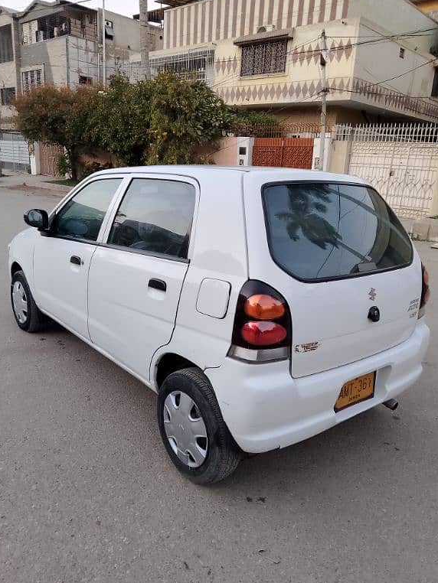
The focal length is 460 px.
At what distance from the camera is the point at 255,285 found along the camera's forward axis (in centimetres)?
213

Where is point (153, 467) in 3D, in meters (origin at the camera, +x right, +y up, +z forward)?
(-0.38, -1.02, 2.68)

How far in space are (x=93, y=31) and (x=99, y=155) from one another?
50.4 feet

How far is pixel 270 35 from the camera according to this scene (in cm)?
2080

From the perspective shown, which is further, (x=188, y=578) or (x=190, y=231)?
(x=190, y=231)

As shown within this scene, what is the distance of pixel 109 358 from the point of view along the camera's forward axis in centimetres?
324

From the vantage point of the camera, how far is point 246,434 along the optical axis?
2188mm

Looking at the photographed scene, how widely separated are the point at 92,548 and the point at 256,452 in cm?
86

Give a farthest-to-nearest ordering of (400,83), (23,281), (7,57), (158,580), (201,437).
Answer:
1. (7,57)
2. (400,83)
3. (23,281)
4. (201,437)
5. (158,580)

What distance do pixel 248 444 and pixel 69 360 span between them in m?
2.33

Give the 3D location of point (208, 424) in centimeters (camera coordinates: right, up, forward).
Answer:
(-5, -67, 234)

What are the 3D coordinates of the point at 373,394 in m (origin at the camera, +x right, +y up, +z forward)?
(0.88, -0.59, 2.65)

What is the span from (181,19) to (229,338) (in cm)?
2785

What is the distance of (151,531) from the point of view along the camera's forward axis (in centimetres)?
222

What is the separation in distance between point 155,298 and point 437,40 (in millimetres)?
29084

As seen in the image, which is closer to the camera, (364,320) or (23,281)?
(364,320)

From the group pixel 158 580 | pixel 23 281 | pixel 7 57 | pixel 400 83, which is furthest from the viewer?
pixel 7 57

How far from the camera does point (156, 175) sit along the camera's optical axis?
9.59ft

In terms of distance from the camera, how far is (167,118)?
52.6 ft

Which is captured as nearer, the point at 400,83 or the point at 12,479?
the point at 12,479

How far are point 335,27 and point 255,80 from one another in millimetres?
4479

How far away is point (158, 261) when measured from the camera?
8.74 feet

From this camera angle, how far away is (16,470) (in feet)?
8.56
